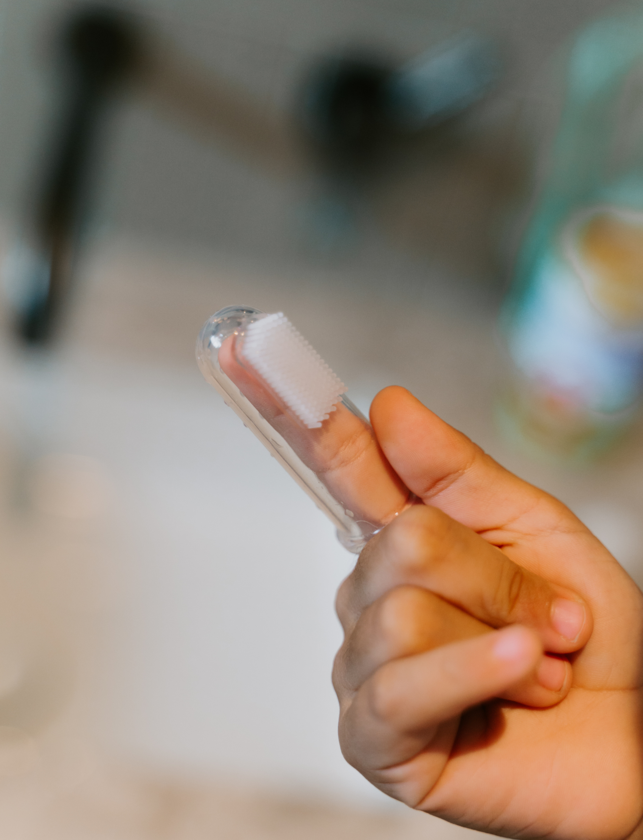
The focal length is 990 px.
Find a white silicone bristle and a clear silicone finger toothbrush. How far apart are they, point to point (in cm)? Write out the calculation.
White silicone bristle: pixel (292, 369), depth ~ 18.3 cm
Clear silicone finger toothbrush: pixel (302, 419), depth ~ 18.5 cm
Difference across the image ~ 0.9 cm
Depth difference = 18.5 - 18.3 = 0.2 cm
Straight-line distance = sqrt(difference across the image**2 + depth difference**2) = sqrt(0.9**2 + 0.2**2) = 0.9 cm
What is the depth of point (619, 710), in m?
0.199
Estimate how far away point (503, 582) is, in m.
0.180
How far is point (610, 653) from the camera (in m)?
0.197
